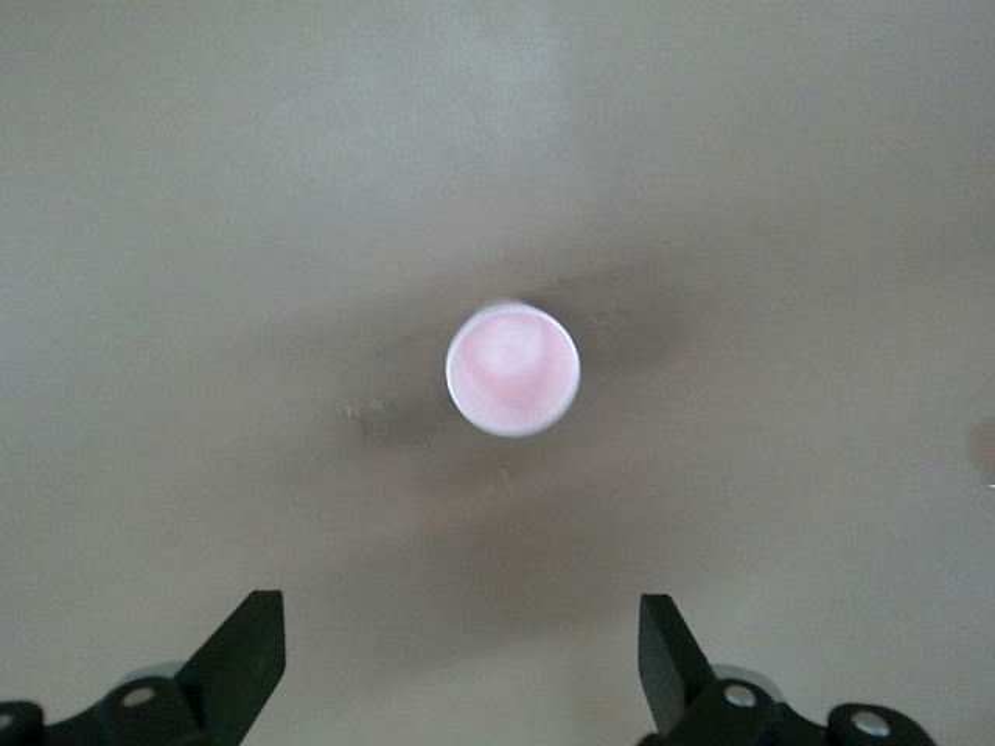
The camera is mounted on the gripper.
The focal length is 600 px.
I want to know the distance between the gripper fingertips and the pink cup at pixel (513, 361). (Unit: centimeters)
About 26.5 centimeters straight-line.
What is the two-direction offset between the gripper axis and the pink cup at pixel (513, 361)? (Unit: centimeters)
It's 1.8 centimeters to the right and 5.3 centimeters up.
